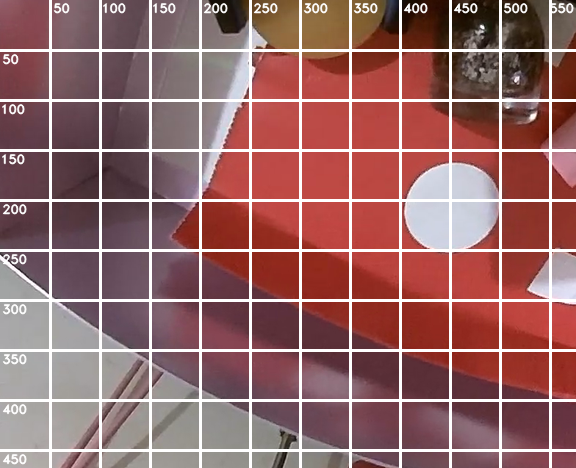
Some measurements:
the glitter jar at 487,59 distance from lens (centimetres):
9.3
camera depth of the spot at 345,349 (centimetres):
14.2
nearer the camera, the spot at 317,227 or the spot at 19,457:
spot at 317,227
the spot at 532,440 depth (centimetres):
13.0
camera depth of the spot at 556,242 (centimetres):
13.8
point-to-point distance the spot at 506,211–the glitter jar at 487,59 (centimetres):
6.2
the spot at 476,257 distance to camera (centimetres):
14.7
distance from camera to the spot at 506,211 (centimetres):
13.7
